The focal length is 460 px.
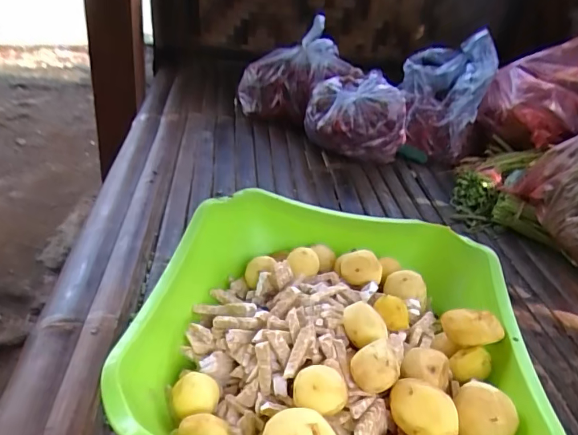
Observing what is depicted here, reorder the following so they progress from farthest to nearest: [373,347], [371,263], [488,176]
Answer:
[488,176] > [371,263] > [373,347]

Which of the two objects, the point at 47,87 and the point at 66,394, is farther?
the point at 47,87

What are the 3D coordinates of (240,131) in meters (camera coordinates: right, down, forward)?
(-0.089, -0.159, 0.850)

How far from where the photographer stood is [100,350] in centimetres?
39.1

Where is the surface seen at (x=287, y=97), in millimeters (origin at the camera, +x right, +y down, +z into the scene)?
(-4, -219, 840)

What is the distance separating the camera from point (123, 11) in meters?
1.06

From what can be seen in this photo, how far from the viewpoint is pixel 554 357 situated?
450 millimetres

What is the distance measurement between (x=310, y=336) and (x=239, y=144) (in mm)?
553

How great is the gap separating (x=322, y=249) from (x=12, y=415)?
29.1 cm

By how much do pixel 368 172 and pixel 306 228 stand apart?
0.33 metres

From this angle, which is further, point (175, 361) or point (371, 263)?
point (371, 263)

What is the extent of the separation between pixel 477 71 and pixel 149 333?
67.0cm

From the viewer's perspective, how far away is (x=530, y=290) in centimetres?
53.1

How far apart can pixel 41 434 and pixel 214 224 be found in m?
0.22

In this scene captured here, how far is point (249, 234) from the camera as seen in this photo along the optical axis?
1.521 ft

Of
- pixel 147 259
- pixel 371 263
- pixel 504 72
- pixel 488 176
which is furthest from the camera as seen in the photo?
pixel 504 72

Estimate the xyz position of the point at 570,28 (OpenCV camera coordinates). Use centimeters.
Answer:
(63.9, -42.8, 104.3)

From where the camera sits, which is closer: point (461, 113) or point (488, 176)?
point (488, 176)

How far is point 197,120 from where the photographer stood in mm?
870

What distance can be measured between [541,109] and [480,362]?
0.46m

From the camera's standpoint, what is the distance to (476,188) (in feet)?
2.14

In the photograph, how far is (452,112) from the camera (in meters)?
0.78

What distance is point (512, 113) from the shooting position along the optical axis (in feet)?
2.17
